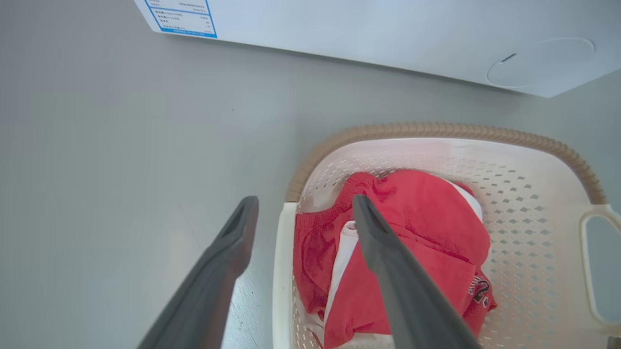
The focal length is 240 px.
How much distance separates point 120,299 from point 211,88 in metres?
0.251

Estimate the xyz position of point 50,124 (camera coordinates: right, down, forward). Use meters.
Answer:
(-0.290, -0.050, 0.257)

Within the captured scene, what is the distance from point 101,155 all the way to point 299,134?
0.756ft

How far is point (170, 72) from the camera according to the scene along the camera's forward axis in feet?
0.928

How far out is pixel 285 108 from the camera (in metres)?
0.288

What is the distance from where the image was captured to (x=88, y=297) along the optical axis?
0.240 metres

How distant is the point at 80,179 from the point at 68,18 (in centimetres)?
19.1

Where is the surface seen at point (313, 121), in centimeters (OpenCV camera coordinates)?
(0.8, -5.6, 28.5)

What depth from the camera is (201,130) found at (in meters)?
0.282

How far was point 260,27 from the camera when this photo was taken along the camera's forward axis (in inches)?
9.57

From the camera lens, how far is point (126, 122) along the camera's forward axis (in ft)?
0.901

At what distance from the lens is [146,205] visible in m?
0.267

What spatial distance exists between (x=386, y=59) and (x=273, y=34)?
0.131 meters

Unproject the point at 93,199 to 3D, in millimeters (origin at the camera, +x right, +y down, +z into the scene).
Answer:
(-240, 36, 261)

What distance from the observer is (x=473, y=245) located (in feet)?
0.721

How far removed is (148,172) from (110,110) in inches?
3.47

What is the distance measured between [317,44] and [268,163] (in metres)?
0.144

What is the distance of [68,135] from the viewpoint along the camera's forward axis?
0.261 meters
